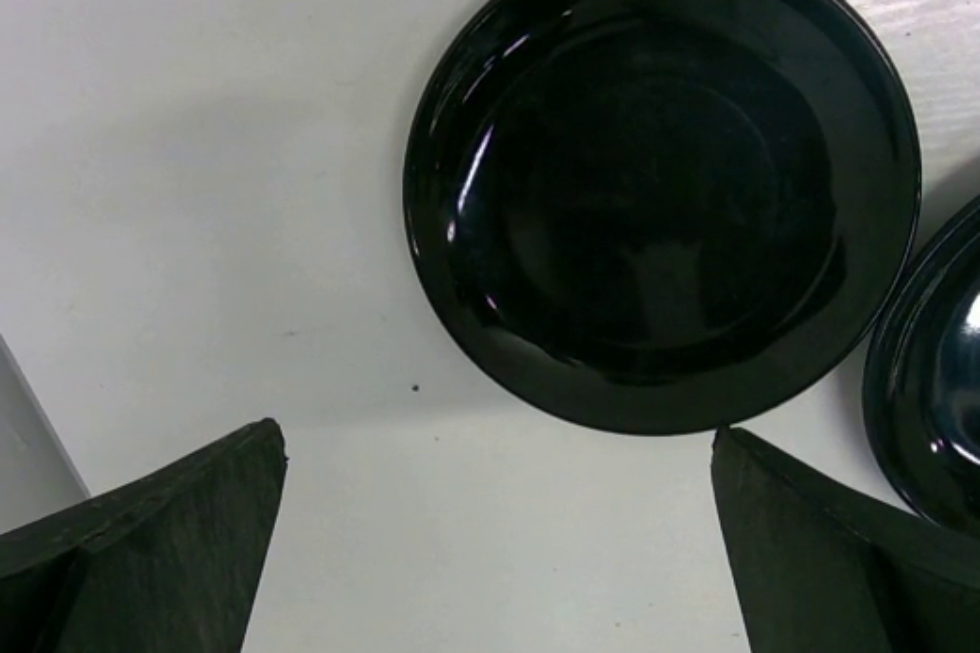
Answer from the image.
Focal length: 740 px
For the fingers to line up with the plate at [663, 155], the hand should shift 4.8 centimeters to the right.
